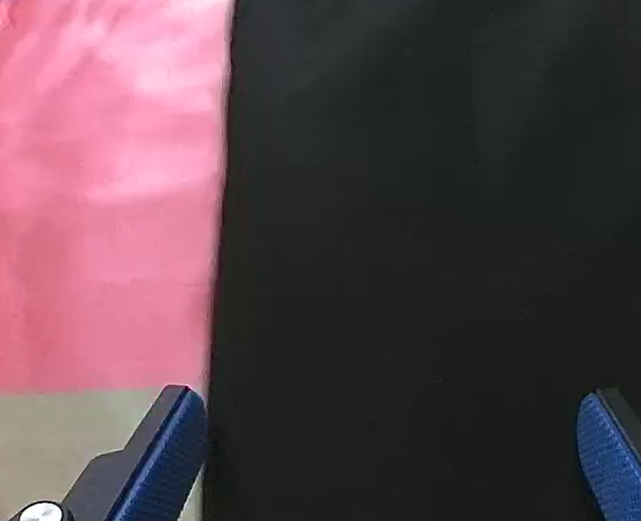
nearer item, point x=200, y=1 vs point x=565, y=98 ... point x=565, y=98
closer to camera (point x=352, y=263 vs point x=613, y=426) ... point x=613, y=426
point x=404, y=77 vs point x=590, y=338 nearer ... point x=590, y=338
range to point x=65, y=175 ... 220 millimetres
